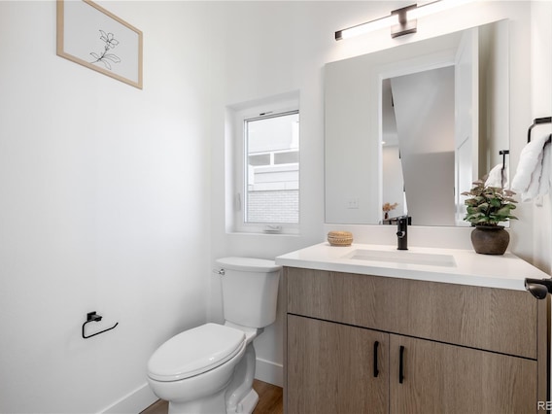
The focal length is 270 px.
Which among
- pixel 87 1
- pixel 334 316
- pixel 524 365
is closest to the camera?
pixel 524 365

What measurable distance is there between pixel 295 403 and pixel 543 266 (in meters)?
1.06

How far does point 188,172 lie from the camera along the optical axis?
75.3 inches

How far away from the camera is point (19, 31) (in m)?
1.15

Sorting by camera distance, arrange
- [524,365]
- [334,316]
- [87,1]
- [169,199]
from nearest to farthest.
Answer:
[524,365]
[334,316]
[87,1]
[169,199]

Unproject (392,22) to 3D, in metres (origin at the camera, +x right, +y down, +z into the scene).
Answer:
(0.61, -0.96, 1.39)

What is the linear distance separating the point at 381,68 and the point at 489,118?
0.59m

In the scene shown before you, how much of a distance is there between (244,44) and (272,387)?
228 centimetres

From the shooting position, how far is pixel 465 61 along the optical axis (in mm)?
1252

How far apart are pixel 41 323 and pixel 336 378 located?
4.07 feet

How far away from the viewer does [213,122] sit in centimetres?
207

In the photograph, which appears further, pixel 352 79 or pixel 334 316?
pixel 352 79

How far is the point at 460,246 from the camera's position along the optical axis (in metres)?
1.26

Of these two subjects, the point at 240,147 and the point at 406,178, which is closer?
the point at 406,178

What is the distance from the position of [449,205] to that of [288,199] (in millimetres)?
978

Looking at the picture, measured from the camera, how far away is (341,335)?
995 millimetres

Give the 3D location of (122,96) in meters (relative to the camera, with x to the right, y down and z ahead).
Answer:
(-0.82, -0.60, 1.52)

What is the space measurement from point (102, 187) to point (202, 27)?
1.37m

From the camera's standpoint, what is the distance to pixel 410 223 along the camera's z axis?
139 cm

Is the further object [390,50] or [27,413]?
[390,50]

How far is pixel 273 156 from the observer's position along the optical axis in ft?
6.48

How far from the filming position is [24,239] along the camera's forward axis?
116 cm

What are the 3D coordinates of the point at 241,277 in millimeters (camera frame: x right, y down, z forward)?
(-200, 418, 1626)
